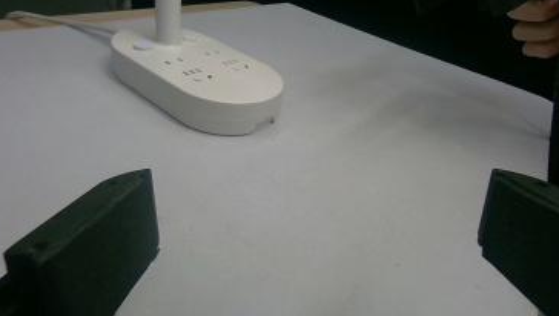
Q1. please estimate depth for pixel x=266, y=209
1) 41.1 centimeters 2) 20.9 centimeters
A1. 2) 20.9 centimeters

Q2. distance from pixel x=375, y=180 to pixel x=473, y=134?
1) 8.0 centimeters 2) 17.1 centimeters 3) 36.7 centimeters
A2. 2) 17.1 centimeters

Q3. At what distance from the camera does pixel x=215, y=217 appear?
1) 19.7 centimeters 2) 29.5 centimeters 3) 44.2 centimeters 4) 13.2 centimeters
A3. 1) 19.7 centimeters

